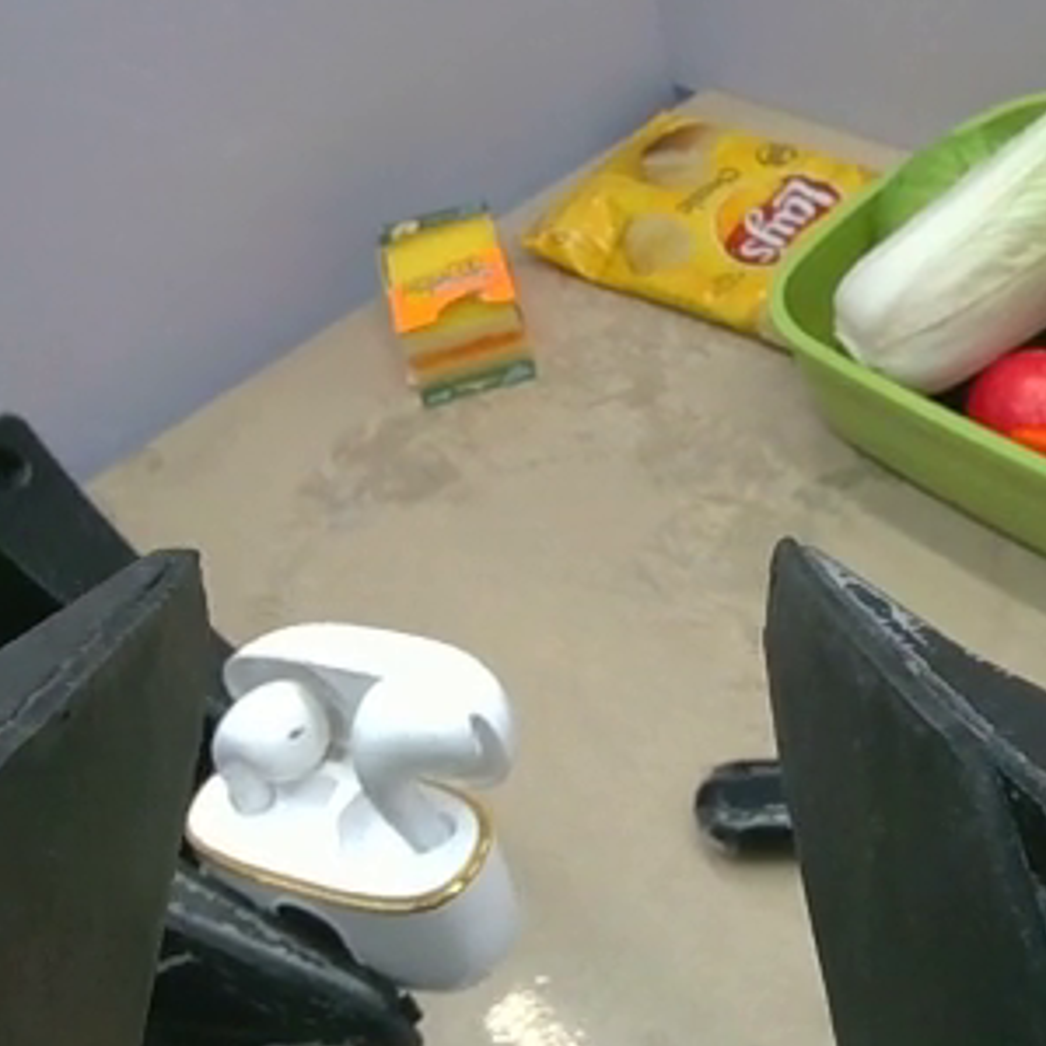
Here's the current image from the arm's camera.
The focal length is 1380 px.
**Question:** Find the true width of the earbud at [274, 736]. Round it. Tell me briefly.
**Answer:** The earbud at [274, 736]: about 0.02 m.

**Question:** how far apart the yellow chip bag at [687, 222] and the earbud at [274, 736]
Round it. Tell me briefly.
**Answer:** About 0.67 m.

**Question:** distance from camera to the red tomato at [1044, 386]? Round it. Tell me briefly.
**Answer:** Roughly 0.59 m from the viewpoint.

